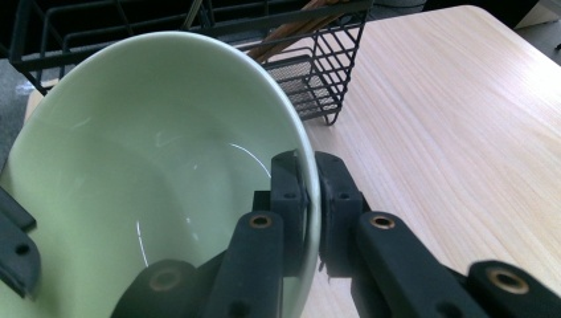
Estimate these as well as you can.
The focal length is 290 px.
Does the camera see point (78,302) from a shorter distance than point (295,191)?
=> no
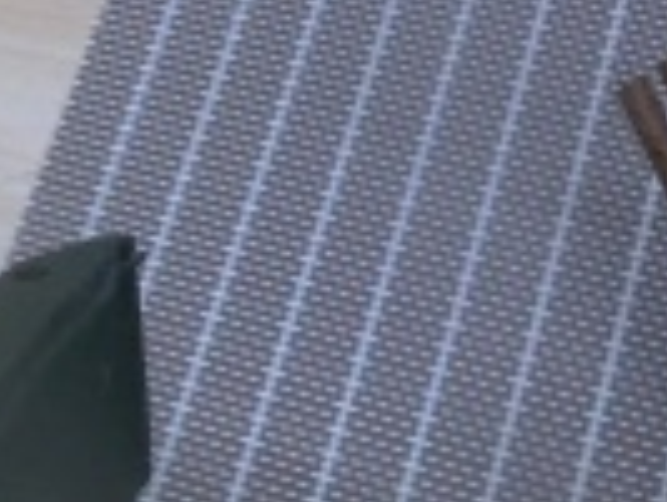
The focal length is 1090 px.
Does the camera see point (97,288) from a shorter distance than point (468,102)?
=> yes
